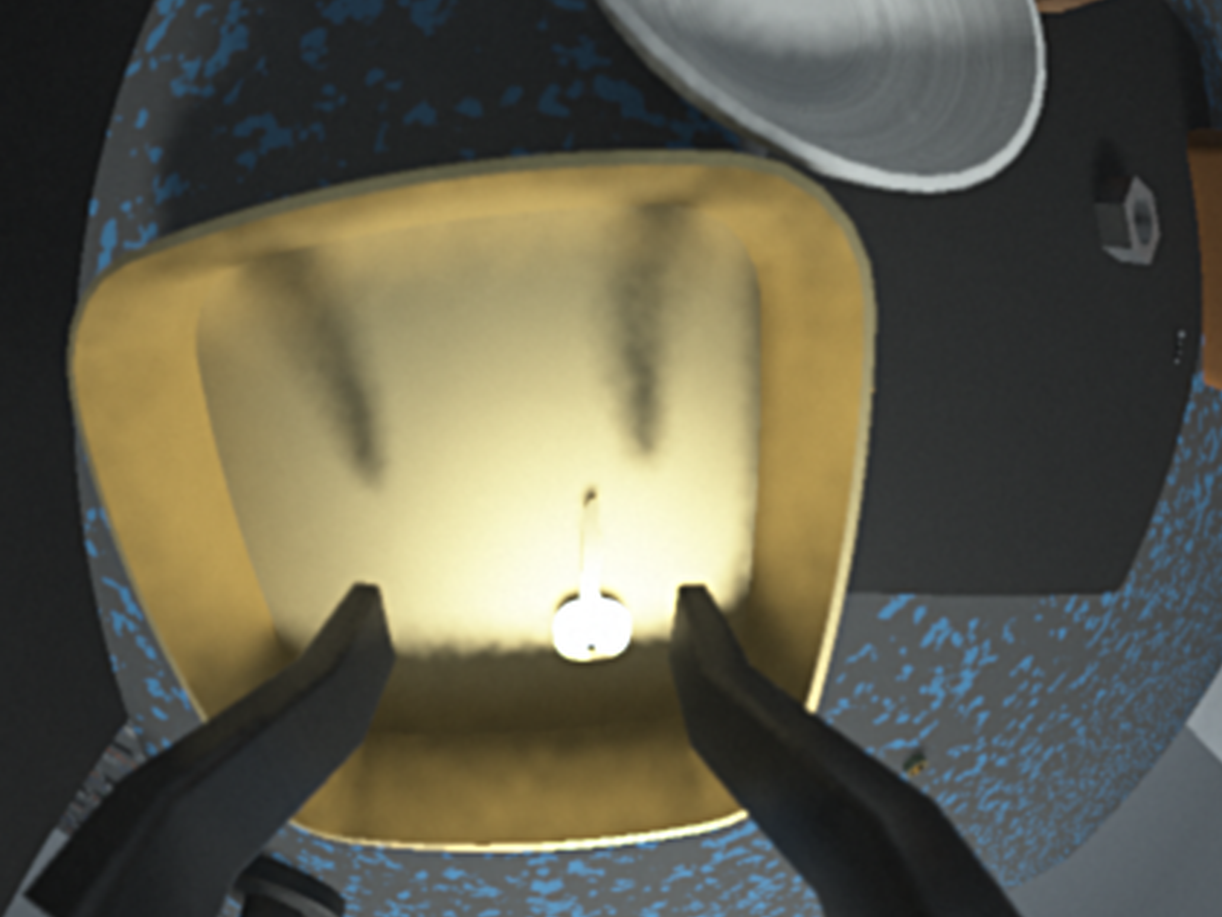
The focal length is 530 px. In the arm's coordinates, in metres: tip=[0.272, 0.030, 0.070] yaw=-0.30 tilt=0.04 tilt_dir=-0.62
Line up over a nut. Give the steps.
Nut: pixel (1116, 221)
Going straight down, the gripper lands at: (530, 552)
Offset right in the image ≈ 0.228 m
Offset up in the image ≈ 0.124 m
Image right, in the arm's axes = (cos(yaw), sin(yaw)) = (cos(-0.30), sin(-0.30)) = (0.955, -0.296)
Image up, in the arm's axes = (-sin(yaw), cos(yaw)) = (0.296, 0.955)
Move = offset right · image right + offset up · image up = 0.228 · (0.955, -0.296) + 0.124 · (0.296, 0.955) = (0.254, 0.051) m
Target = tip + move = (0.272, 0.030) + (0.254, 0.051) = (0.526, 0.081) m
Distance to move = √(0.254² + 0.051²) = 0.259 m
Already lined up (within 0.02 m)? 0.259 ≥ 0.02, so no
